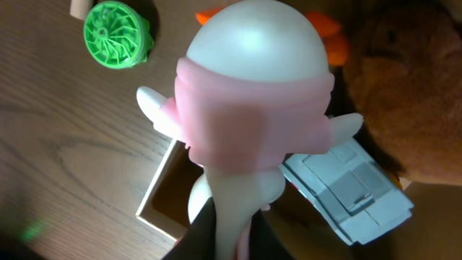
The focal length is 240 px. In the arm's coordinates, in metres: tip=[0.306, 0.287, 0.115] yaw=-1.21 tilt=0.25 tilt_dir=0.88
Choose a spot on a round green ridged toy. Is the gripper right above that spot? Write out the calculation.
Round green ridged toy: pixel (119, 42)
Where the gripper would land: (228, 215)
Error right in the image ≈ -0.100 m
Error up in the image ≈ 0.083 m
Image right, in the arm's axes = (cos(yaw), sin(yaw)) = (cos(-1.21), sin(-1.21)) = (0.353, -0.936)
Image up, in the arm's axes = (-sin(yaw), cos(yaw)) = (0.936, 0.353)
Move = error right · image right + error up · image up = -0.100 · (0.353, -0.936) + 0.083 · (0.936, 0.353) = (0.042, 0.123) m
Target = tip + move = (0.306, 0.287) + (0.042, 0.123) = (0.348, 0.410) m
Length of the move = √(0.042² + 0.123²) = 0.130 m
Lined up (within 0.02 m)? 0.130 ≥ 0.02, so no
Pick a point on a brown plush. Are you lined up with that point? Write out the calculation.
Brown plush: pixel (403, 68)
Where the gripper would land: (228, 215)
Error right in the image ≈ 0.087 m
Error up in the image ≈ 0.060 m
Image right, in the arm's axes = (cos(yaw), sin(yaw)) = (cos(-1.21), sin(-1.21)) = (0.353, -0.936)
Image up, in the arm's axes = (-sin(yaw), cos(yaw)) = (0.936, 0.353)
Move = error right · image right + error up · image up = 0.087 · (0.353, -0.936) + 0.060 · (0.936, 0.353) = (0.087, -0.060) m
Target = tip + move = (0.306, 0.287) + (0.087, -0.060) = (0.393, 0.227) m
Length of the move = √(0.087² + (-0.060)²) = 0.106 m
Lined up (within 0.02 m)? 0.106 ≥ 0.02, so no
